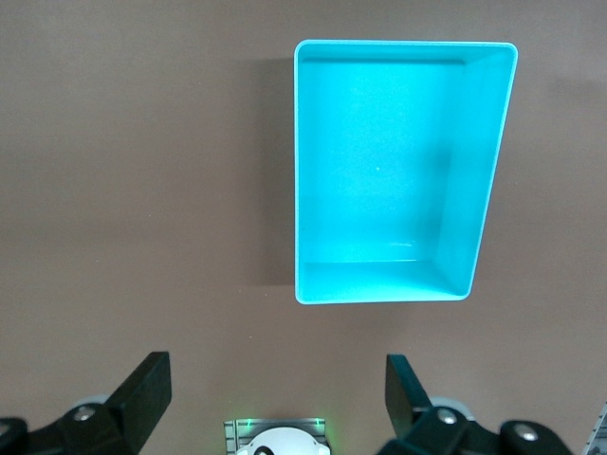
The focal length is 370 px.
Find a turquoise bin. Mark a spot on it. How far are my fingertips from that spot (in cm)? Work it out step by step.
Where the fingertips would meet: pixel (281, 362), depth: about 16.4 cm
Turquoise bin: pixel (479, 171), depth: about 46.4 cm
Forward = object depth - fingertip depth = 46.4 - 16.4 = 30.0 cm
Right of the fingertips: about 23.1 cm
Down from the fingertips: about -13.4 cm
Distance = sqrt(forward^2 + right^2 + down^2) = sqrt(30.0^2 + 23.1^2 + (-13.4)^2) = 40.2 cm
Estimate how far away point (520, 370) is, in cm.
69.1
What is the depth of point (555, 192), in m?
0.56
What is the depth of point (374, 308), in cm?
62.2
